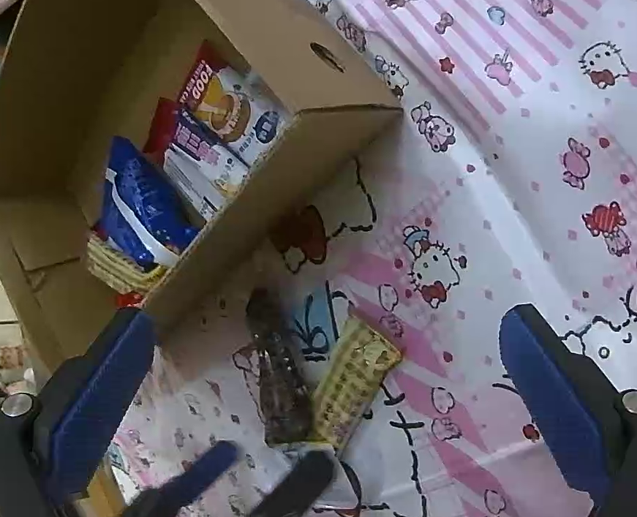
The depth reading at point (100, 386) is 85mm.
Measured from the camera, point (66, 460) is 69mm away.
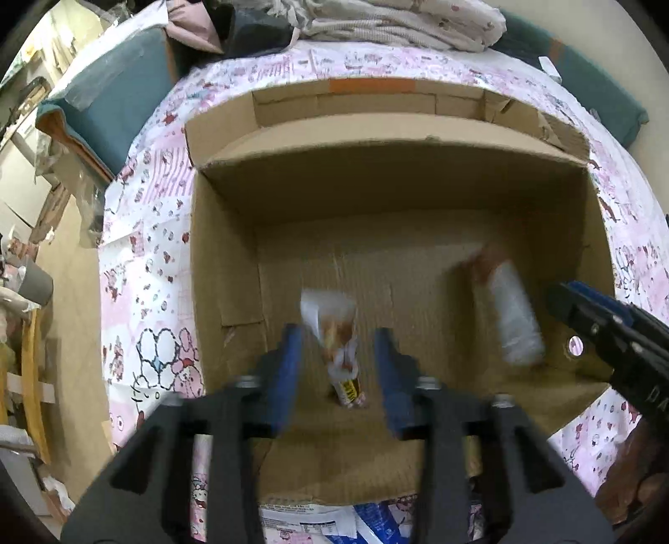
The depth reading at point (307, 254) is 208mm.
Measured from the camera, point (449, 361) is 191mm away.
